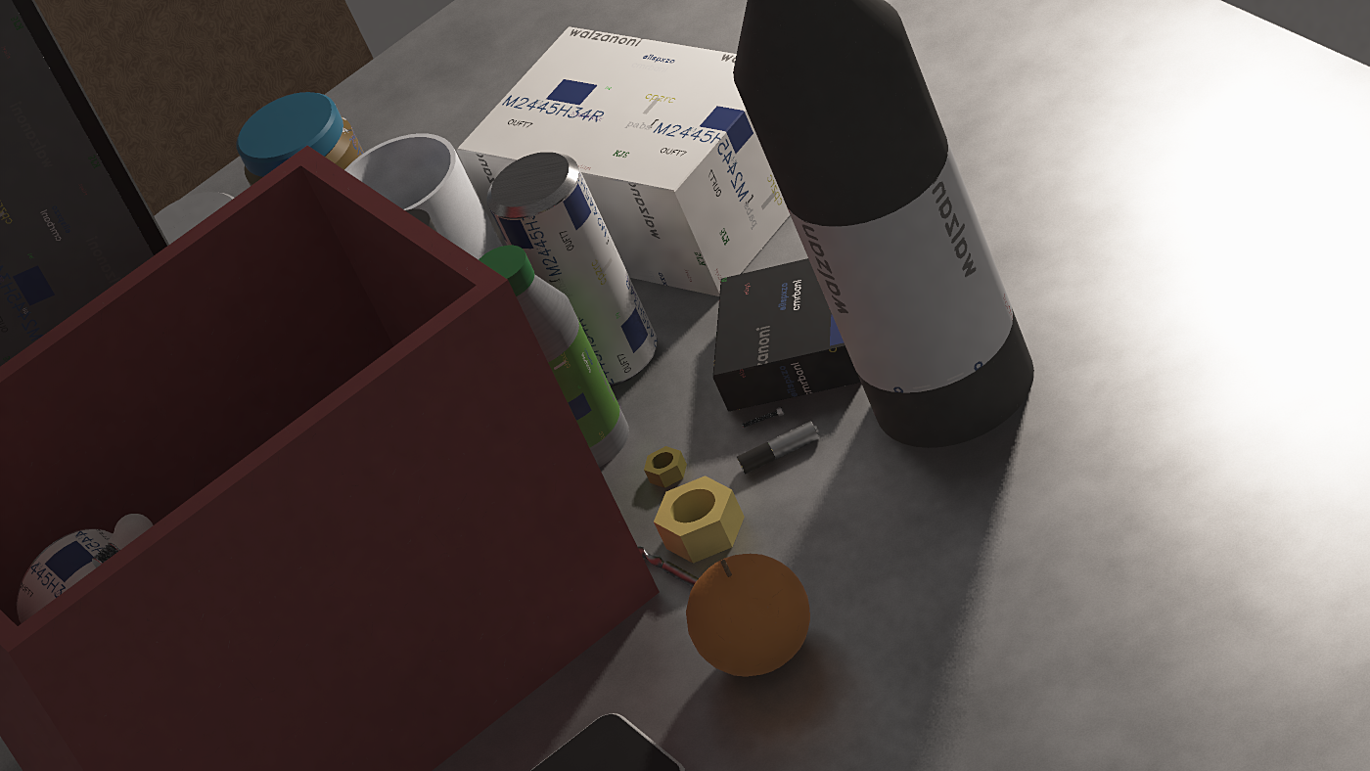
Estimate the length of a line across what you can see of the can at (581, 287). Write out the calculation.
Physical size: about 14.0 cm
Opposite edges: (520, 158), (626, 381)
Size in the image = sqrt((626 - 520)^2 + (381 - 158)^2) = 247 px
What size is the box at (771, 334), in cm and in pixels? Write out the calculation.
Physical size: about 6.7 cm
Opposite edges: (716, 347), (834, 320)
Size in the image = sqrt((834 - 716)^2 + (347 - 320)^2) = 121 px
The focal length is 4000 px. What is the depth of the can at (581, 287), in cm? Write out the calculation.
Depth = focal length * physical size / size in the image = 4000 * 14.0 / 247 = 226.7 cm
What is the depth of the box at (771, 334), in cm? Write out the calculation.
Depth = focal length * physical size / size in the image = 4000 * 6.7 / 121 = 221.5 cm
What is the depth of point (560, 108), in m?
2.295
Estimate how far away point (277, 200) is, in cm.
208.1
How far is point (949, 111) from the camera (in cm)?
230.3
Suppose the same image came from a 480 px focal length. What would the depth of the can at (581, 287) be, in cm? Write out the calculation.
Depth = focal length * physical size / size in the image = 480 * 14.0 / 247 = 27.2 cm
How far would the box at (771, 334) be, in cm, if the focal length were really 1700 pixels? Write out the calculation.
Depth = focal length * physical size / size in the image = 1700 * 6.7 / 121 = 94.1 cm
